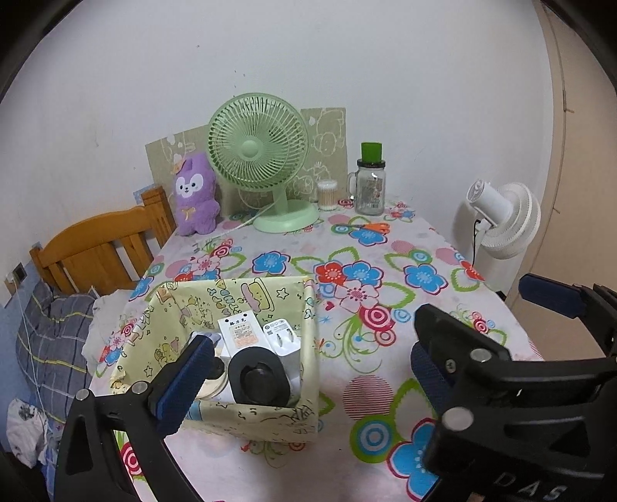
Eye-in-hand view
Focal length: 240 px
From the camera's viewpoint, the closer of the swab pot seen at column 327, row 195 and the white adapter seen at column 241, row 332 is the white adapter.
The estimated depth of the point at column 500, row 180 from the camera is 71.3 centimeters.
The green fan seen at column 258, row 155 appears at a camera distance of 41.3 centimeters.
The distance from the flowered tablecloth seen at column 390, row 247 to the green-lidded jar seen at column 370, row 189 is 17.9 centimeters.
